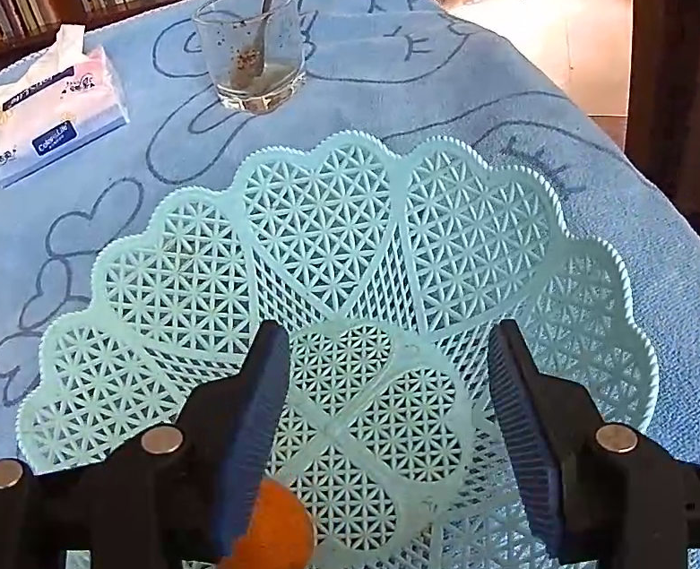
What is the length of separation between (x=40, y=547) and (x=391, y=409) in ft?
0.500

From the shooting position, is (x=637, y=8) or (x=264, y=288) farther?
(x=637, y=8)

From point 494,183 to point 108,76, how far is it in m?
0.339

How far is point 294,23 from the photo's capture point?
0.347m

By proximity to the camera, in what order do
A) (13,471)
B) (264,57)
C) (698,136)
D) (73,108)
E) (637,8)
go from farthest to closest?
(698,136)
(637,8)
(73,108)
(264,57)
(13,471)

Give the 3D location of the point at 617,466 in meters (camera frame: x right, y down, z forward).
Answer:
(0.038, 0.028, 0.070)

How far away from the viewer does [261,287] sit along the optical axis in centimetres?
24.5

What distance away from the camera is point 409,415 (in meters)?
0.200

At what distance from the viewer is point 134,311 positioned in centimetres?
22.6

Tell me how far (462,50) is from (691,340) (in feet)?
0.837

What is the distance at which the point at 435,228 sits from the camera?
0.219 meters

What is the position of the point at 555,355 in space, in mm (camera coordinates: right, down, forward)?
(68, 25, 174)

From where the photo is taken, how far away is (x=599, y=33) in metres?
1.918

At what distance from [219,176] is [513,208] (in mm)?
200

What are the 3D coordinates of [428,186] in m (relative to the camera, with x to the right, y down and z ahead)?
(0.031, -0.039, 0.215)

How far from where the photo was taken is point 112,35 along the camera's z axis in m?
0.489

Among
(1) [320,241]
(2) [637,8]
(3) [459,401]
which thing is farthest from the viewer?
(2) [637,8]

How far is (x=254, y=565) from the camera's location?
15.5 centimetres

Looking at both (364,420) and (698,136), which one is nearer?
(364,420)

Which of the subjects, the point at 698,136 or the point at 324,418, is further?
the point at 698,136

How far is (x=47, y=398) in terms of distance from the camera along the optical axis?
189 mm

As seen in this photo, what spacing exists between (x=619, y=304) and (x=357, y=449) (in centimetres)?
10.5

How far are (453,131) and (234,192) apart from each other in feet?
0.436
